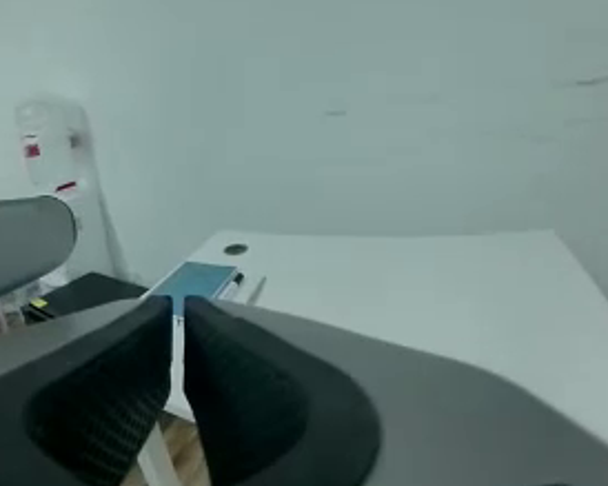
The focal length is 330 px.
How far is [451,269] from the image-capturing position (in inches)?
29.82

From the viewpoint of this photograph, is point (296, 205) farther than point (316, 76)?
Yes

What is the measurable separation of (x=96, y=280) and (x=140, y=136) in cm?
66.8

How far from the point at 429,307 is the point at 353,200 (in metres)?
0.52

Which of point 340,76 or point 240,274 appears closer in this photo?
point 240,274

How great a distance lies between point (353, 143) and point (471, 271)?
499mm

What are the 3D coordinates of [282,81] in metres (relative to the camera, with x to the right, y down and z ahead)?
(-0.043, -0.495, 0.979)

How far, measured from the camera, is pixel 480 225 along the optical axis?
1048 millimetres

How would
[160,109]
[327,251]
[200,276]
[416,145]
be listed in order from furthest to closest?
[160,109], [416,145], [327,251], [200,276]

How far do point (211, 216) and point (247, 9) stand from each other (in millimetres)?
764

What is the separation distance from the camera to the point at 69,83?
115.0 centimetres

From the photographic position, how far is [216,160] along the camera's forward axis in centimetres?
115.9

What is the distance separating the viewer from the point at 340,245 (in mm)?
912

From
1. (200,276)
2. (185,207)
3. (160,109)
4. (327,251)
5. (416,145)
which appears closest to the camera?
(200,276)

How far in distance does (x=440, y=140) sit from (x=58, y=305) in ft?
4.67

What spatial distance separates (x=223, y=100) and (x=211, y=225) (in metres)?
0.48

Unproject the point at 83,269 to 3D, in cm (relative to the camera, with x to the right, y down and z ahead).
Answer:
(-99.0, 18.4, 137.0)

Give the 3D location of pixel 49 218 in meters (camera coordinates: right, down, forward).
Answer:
(-0.079, -0.003, 0.087)

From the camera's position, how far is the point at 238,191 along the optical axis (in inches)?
46.82

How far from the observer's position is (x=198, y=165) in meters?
1.18

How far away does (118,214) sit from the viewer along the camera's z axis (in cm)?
140.0

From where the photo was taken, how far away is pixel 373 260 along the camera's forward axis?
82.6 centimetres

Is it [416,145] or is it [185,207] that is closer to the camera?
[416,145]
